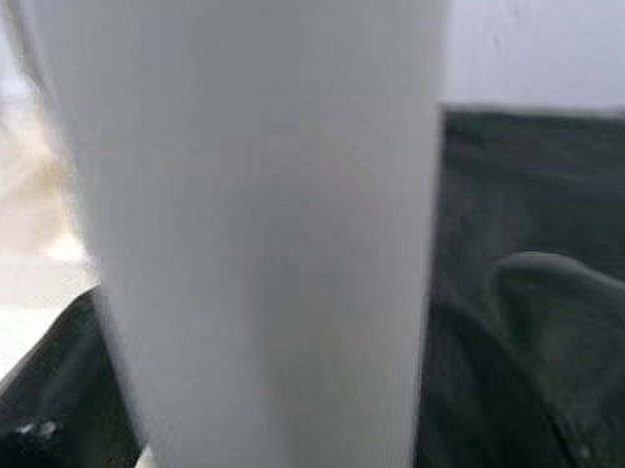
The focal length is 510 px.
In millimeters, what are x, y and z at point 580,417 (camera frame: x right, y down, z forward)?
(35, 24, 68)

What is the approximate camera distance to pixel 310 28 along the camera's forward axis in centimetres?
4.6

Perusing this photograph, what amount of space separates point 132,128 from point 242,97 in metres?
0.013

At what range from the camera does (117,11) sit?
4.7 cm

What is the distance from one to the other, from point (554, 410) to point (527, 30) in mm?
462

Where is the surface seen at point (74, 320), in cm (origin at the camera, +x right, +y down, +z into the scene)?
(-3.2, 1.2, 6.7)

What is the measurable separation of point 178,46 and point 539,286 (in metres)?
0.069

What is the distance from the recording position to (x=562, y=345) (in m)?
0.071

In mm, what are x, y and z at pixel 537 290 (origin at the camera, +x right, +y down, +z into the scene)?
(37, 9, 85)

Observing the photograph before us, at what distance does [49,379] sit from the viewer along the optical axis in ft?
0.197

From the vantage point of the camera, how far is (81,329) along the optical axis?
6.6 cm

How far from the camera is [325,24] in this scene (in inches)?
1.82

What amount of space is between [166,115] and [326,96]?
0.016 m

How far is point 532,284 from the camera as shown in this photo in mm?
89

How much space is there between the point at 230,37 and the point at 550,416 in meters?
0.065

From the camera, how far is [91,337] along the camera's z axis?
0.065m

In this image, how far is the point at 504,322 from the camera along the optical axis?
8.8cm
